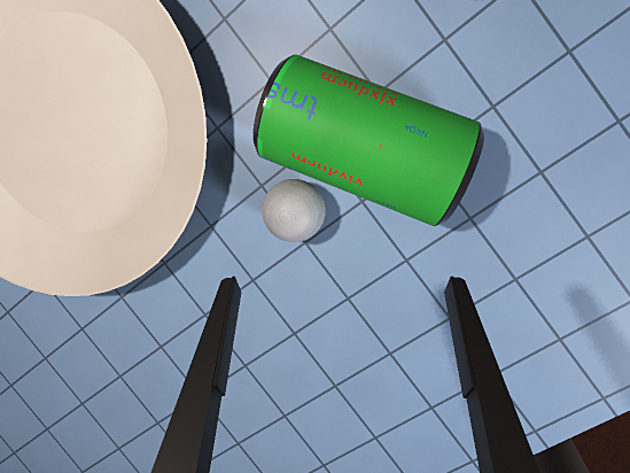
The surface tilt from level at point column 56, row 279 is 34 deg.
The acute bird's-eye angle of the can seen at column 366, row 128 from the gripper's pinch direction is 21 deg.
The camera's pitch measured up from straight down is 19 deg.
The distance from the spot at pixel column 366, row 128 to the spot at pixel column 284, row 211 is 8 centimetres.
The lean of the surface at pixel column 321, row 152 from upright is 68 deg.
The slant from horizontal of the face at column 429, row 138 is 27 deg.
